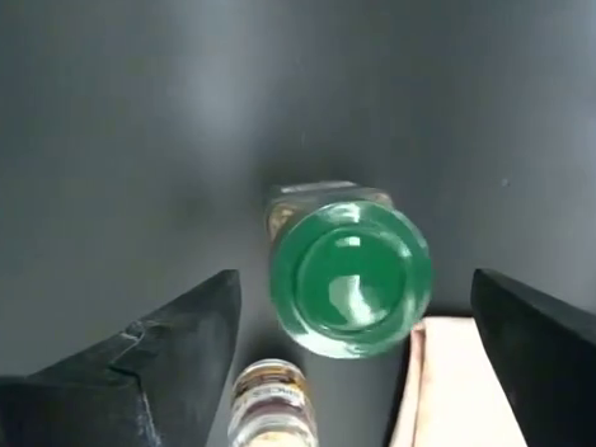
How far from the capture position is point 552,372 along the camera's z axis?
0.239 ft

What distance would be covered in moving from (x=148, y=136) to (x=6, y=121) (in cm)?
6.4

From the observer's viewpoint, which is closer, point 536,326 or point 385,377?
point 536,326

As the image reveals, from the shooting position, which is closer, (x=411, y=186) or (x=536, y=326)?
(x=536, y=326)

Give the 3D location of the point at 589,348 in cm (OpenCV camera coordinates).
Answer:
(4.7, 2.0, 6.4)

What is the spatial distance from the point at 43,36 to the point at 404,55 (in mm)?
175

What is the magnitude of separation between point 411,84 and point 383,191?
0.192ft

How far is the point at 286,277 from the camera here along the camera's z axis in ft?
0.372

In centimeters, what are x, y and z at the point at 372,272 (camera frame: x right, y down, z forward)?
(2.1, 1.3, 11.2)

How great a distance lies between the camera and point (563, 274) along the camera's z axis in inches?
9.34

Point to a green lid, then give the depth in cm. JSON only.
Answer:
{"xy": [348, 276], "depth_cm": 11.2}

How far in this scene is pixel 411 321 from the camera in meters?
0.119

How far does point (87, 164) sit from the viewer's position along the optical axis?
0.210 metres

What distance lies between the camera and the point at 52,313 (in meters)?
0.219

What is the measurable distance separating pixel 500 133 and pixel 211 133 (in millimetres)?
156

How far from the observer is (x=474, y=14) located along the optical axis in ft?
0.700

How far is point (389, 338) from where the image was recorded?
118 millimetres

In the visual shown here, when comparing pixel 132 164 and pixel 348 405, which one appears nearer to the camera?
pixel 132 164
